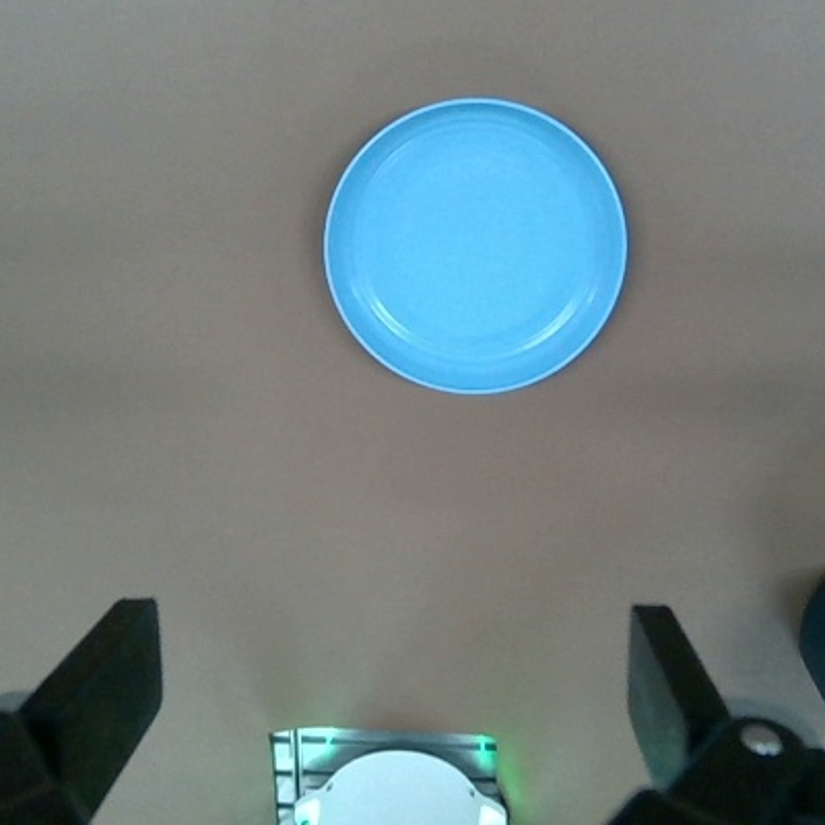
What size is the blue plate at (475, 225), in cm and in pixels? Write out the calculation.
Physical size ≈ 20.0 cm
Edges: (324, 246), (625, 246)
Size in the image = 625 - 324 = 301 px
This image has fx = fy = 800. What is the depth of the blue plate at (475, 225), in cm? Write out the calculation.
Distance = focal length · physical size / size in the image = 800 · 20.0 / 301 = 53.2 cm
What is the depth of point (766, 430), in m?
0.593
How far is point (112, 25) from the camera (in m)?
0.506
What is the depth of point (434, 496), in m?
0.615
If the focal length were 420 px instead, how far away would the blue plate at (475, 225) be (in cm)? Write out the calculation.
Distance = focal length · physical size / size in the image = 420 · 20.0 / 301 = 27.9 cm
